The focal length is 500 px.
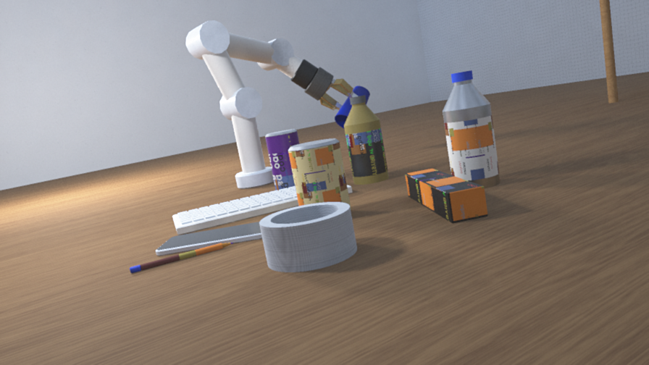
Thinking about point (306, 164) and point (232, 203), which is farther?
point (232, 203)

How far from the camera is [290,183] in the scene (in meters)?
1.011

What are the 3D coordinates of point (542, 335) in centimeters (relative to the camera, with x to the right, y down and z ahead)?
(13.3, 9.4, 30.8)

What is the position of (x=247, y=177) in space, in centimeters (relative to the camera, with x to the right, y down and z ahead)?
(-17.8, -1.3, 116.6)

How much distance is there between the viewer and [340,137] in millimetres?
2260

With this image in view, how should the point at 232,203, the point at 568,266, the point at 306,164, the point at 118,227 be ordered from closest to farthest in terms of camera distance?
the point at 568,266 < the point at 306,164 < the point at 232,203 < the point at 118,227

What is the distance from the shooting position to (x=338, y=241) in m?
0.517

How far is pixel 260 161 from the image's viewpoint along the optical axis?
1.188m

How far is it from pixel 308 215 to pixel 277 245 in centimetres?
8.5

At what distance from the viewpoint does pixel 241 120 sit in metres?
1.164

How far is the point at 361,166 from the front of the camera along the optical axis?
0.947m

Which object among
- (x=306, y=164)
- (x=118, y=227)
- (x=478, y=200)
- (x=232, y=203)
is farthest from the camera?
(x=118, y=227)

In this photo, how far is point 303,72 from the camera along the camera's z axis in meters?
1.322

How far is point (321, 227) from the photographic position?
506 millimetres

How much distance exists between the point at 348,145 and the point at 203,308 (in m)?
0.555

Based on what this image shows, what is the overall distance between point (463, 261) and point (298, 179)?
307mm

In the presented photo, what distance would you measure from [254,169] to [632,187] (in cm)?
79.0

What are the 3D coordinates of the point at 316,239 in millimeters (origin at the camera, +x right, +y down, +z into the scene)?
(-8, 57, 506)

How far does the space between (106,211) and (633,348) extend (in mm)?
1188

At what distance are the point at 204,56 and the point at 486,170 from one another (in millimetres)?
691

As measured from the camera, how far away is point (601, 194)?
0.593 meters
